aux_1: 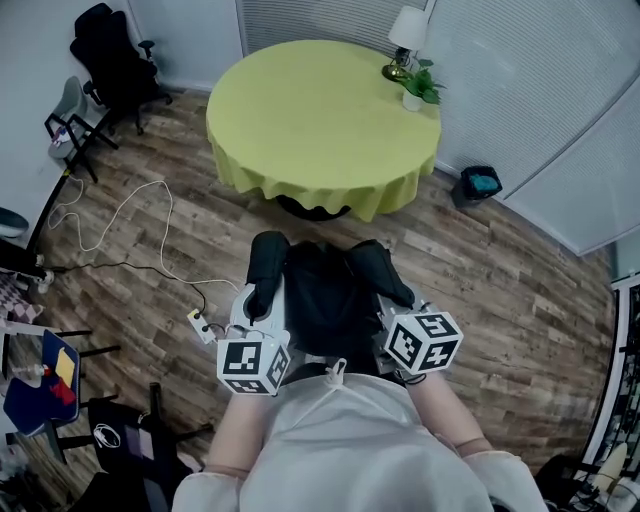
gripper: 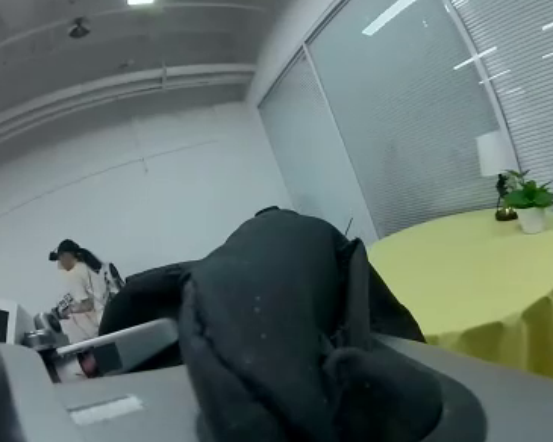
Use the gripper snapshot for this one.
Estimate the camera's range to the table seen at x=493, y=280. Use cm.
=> Close to 40.7 cm.
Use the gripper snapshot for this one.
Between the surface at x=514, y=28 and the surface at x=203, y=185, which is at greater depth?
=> That would be the surface at x=203, y=185.
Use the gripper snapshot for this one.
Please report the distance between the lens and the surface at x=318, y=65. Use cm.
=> About 164.7 cm from the camera.
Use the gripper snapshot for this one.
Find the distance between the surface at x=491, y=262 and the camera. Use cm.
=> It's roughly 47.6 cm from the lens.
